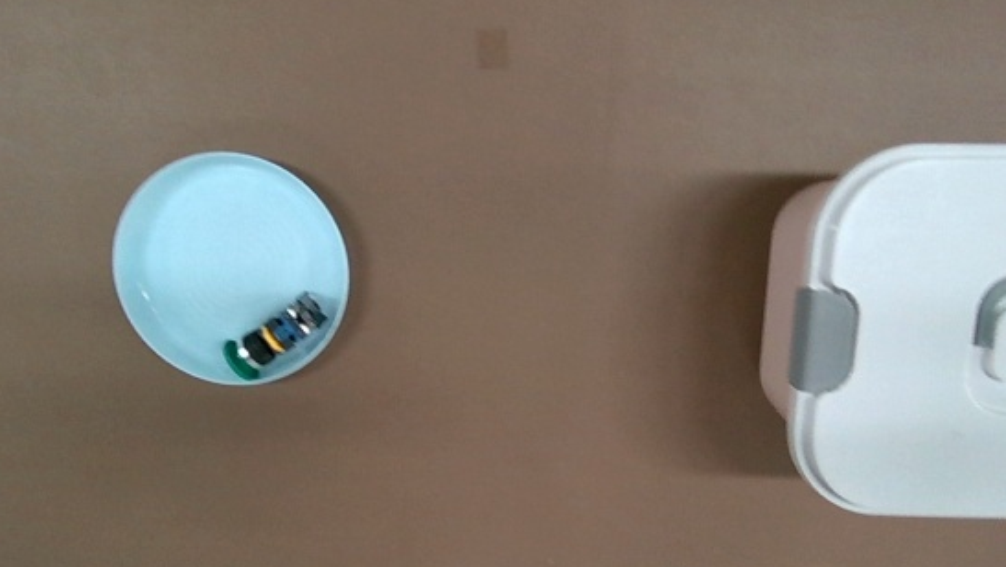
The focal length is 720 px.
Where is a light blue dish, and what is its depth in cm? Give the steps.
Pixel: (223, 236)
Endpoints: (113, 267), (348, 267)
Apparent size = 348 - 113 = 235 px
Actual size ≈ 18.8 cm
Distance from the camera = focal length × actual size / apparent size = 720 × 18.8 / 235 = 57.6 cm
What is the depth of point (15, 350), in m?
0.594
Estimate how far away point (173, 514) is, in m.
0.623
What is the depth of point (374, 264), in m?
0.580
